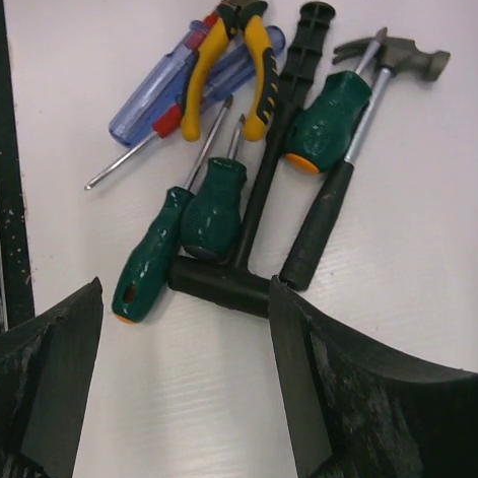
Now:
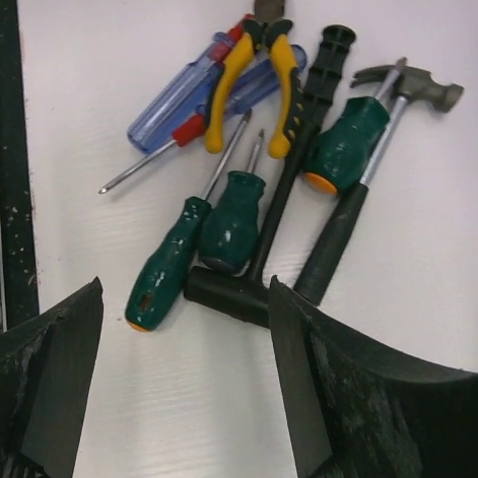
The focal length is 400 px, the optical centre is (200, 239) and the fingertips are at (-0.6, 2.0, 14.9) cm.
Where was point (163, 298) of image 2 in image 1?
[148, 289]
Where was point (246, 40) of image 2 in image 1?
[219, 25]
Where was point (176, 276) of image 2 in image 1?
[159, 266]
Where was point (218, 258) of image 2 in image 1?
[199, 245]
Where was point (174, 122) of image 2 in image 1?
[154, 114]
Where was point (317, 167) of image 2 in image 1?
[296, 148]
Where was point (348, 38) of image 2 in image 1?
[327, 14]
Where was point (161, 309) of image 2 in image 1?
[147, 300]
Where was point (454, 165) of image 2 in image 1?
[444, 136]
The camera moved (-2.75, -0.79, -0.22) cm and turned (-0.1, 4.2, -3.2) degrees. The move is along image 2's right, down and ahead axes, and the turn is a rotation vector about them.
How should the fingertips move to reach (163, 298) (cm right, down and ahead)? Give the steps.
In image 1: (148, 289)
Lens distortion: small
Without the rotation = (148, 289) rotated by (0.1, -4.2, 3.2) degrees = (115, 285)
Parallax in x = 115 − 163 = -48 px
Pixels from centre = 115 − 200 = -85 px
Depth = (focal length × move right − pixels from centre × move ahead) ÷ parallax = (400 × (-2.75) − (-85) × (-0.22)) ÷ (-48) = (-1100 − 18.7) ÷ (-48) = -1118.7 ÷ (-48) = 23.3 cm
Right of the camera = (x − centre x) × depth ÷ focal length = (163 − 200) × 23.3 ÷ 400 = -2.2 cm
Down from the camera = (y − centre y) × depth ÷ focal length = (298 − 239) × 23.3 ÷ 400 = 3.4 cm
From the fingertips = (right, down, depth) − fingertips = (-2.2, 3.4, 23.3) − (-0.6, 2.0, 14.9) = (-1.6, 1.4, 8.4) cm
Would the fingertips close on that exact spot? no
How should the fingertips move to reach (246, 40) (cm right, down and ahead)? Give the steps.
In image 1: (219, 25)
Lens distortion: small
Without the rotation = (219, 25) rotated by (0.1, -4.2, 3.2) degrees = (202, 25)
Parallax in x = 202 − 246 = -44 px
Pixels from centre = 202 − 200 = 2 px
Depth = (focal length × move right − pixels from centre × move ahead) ÷ parallax = (400 × (-2.75) − 2 × (-0.22)) ÷ (-44) = (-1100 − (-0.44)) ÷ (-44) = -1099.56 ÷ (-44) = 25.0 cm
Right of the camera ≈ 2.9 cm
Down from the camera ≈ -12.6 cm
From the fingertips = (right, down, depth) − fingertips = (2.9, -12.6, 25.0) − (-0.6, 2.0, 14.9) = (3.5, -14.6, 10.1) cm
Would the fingertips close on that exact spot? no
